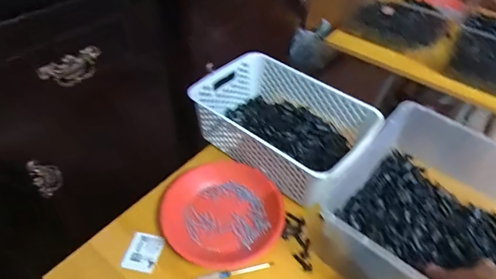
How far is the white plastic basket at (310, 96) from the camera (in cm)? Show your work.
Opposite edges: (208, 73), (345, 168)
Actual span ≈ 32.2 cm
Span in the image = √((345 - 208)² + (168 - 73)²) = 167 px
Focal length ≈ 350 px
Distance = focal length × actual span / span in the image = 350 × 32.2 / 167 = 67.5 cm
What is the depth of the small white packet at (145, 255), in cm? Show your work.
Opposite edges: (151, 234), (133, 270)
Actual span ≈ 6.3 cm
Span in the image = √((151 - 133)² + (270 - 234)²) = 40 px
Distance = focal length × actual span / span in the image = 350 × 6.3 / 40 = 55.1 cm
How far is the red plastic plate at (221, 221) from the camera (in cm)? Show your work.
Opposite edges: (158, 215), (285, 215)
Actual span ≈ 20.9 cm
Span in the image = 285 - 158 = 127 px
Distance = focal length × actual span / span in the image = 350 × 20.9 / 127 = 57.6 cm
